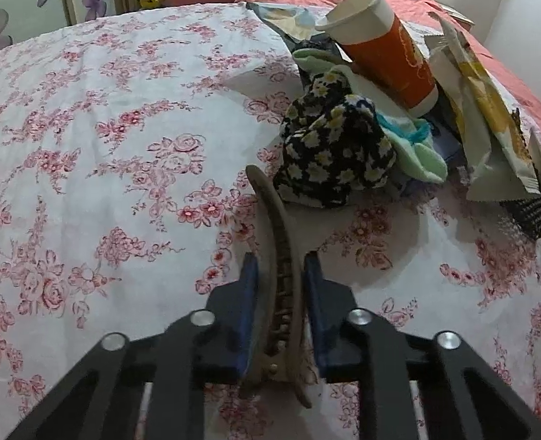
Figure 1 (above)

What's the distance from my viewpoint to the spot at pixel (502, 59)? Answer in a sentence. The spot at pixel (502, 59) sits about 75.6 inches away.
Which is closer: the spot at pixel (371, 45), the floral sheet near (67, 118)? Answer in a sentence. The spot at pixel (371, 45) is closer.
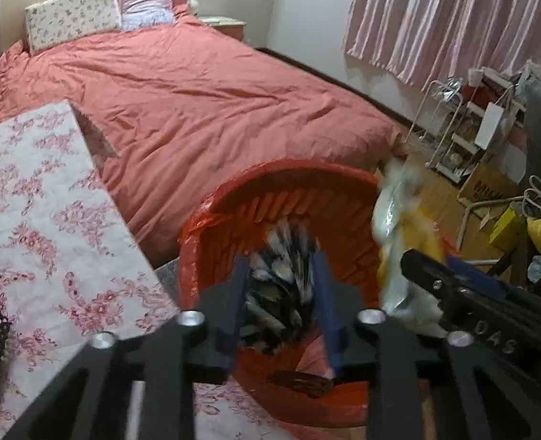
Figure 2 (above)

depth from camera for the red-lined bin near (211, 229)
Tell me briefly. 10.2 inches.
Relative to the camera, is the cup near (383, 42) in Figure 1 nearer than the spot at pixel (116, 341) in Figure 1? No
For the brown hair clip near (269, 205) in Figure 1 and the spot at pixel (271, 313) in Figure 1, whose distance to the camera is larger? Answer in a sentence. The brown hair clip near (269, 205) in Figure 1 is deeper.
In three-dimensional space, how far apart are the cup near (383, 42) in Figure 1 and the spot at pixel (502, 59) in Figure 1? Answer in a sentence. I'd say 127.4 inches.
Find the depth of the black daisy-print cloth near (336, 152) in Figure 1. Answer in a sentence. That's 4.8 inches.
